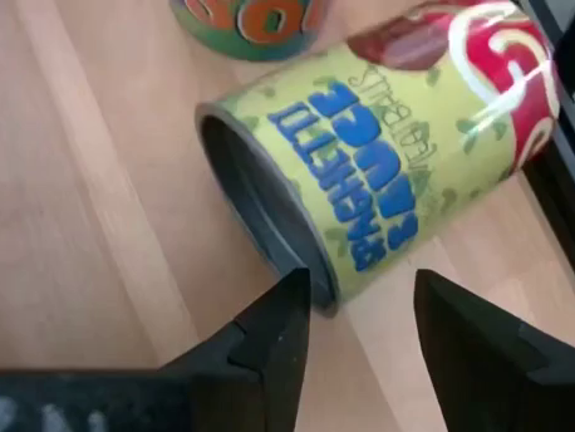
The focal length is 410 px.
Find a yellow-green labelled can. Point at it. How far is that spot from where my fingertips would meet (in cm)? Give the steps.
Where the fingertips would meet: pixel (366, 296), depth ~ 10.9 cm
Yellow-green labelled can: pixel (391, 138), depth ~ 8.8 cm
Ahead = object depth - fingertip depth = 8.8 - 10.9 = -2.1 cm
Right of the fingertips ~ 0.3 cm
Down from the fingertips ~ -3.7 cm
Distance = sqrt(ahead**2 + right**2 + down**2) = sqrt((-2.1)**2 + 0.3**2 + (-3.7)**2) = 4.3 cm
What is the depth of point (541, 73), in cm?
10.5
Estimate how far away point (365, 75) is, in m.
0.091
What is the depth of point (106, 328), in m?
0.116
